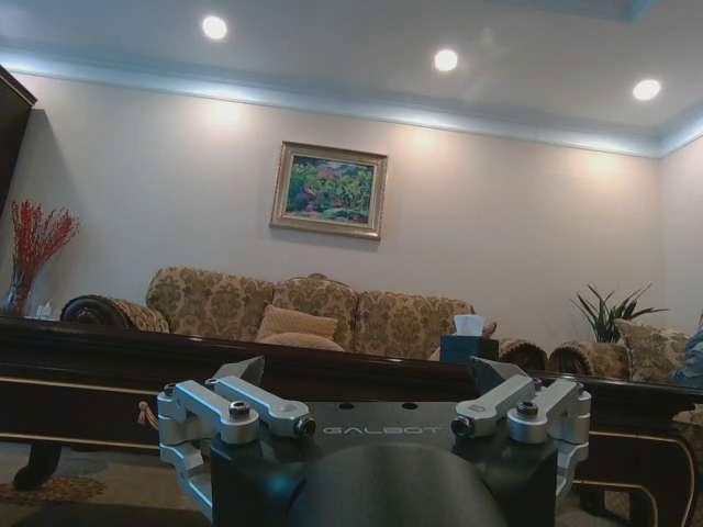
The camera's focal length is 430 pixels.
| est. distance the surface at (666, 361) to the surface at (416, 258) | 1.68 metres. |
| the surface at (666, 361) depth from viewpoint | 1.63 metres. |
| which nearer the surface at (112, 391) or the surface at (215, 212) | The surface at (112, 391). |
